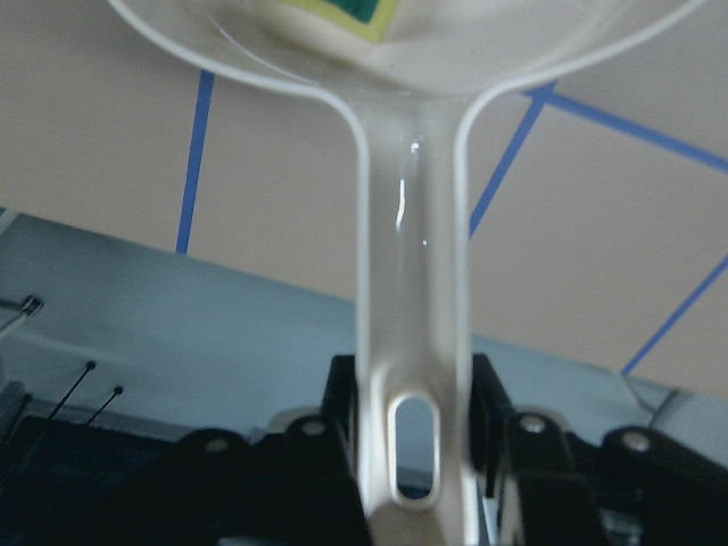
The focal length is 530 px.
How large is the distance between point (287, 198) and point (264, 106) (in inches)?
3.05

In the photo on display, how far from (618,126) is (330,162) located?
221mm

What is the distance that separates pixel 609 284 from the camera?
0.48 meters

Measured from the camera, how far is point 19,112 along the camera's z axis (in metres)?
0.40

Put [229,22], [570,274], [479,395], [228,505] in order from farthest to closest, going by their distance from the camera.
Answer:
[570,274] → [229,22] → [479,395] → [228,505]

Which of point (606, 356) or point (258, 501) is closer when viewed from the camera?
point (258, 501)

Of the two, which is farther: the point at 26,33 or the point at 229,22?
the point at 26,33

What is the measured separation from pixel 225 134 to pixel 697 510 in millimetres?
390

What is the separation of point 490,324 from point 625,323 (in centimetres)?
12.8

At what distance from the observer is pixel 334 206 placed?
1.455 feet

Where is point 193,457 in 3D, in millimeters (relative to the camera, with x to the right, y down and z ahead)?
(-33, 35, 99)

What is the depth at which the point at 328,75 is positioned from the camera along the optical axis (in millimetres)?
200

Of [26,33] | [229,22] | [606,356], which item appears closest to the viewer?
[229,22]

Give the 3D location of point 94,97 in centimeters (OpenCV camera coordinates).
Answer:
(-20.6, -12.8, 39.4)

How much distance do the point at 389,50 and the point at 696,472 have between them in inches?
6.49

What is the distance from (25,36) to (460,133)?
0.38 meters

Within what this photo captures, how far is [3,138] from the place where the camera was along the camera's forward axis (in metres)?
0.41

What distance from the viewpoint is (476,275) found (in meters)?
0.48

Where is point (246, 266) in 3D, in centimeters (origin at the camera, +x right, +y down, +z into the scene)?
(-11.4, -0.3, 48.1)

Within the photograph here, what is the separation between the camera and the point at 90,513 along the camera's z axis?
0.277 feet

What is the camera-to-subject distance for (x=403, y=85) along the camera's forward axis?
18.8 centimetres

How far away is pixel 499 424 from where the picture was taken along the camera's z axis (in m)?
0.12

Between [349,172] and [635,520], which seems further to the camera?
[349,172]
